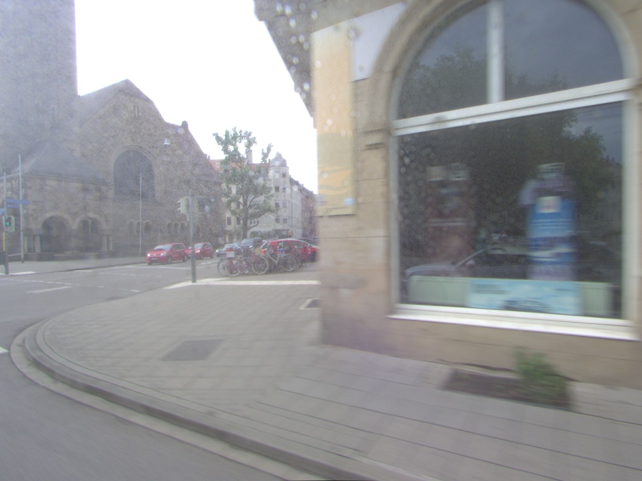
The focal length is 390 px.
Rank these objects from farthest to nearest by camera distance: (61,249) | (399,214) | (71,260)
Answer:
(61,249)
(71,260)
(399,214)

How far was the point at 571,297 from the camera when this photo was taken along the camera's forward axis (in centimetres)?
388

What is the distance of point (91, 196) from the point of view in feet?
119

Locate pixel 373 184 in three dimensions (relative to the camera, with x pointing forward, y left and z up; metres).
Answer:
(4.57, -0.62, 0.63)

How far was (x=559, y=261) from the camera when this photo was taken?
13.5 ft

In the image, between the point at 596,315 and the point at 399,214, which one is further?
the point at 399,214

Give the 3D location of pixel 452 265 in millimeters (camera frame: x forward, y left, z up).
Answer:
(4740, -1599, -289)

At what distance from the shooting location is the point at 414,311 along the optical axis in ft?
14.7

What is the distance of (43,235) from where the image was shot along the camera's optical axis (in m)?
38.7

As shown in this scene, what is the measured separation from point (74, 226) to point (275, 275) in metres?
28.5

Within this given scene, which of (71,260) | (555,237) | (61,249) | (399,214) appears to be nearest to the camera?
(555,237)

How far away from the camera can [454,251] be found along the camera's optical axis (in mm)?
4766

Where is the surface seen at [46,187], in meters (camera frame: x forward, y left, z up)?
(33.23, 22.79, 4.24)

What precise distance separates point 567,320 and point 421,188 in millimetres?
6754

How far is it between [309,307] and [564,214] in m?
4.68

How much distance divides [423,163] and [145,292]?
422 inches

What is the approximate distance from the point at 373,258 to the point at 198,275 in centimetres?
1458

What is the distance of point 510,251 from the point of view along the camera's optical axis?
26.2 ft

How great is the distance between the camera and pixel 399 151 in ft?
15.8

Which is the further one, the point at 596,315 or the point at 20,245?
the point at 20,245

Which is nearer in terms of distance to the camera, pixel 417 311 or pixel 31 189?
pixel 417 311

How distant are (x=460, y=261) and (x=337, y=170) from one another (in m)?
1.82

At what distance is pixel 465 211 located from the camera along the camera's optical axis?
468cm
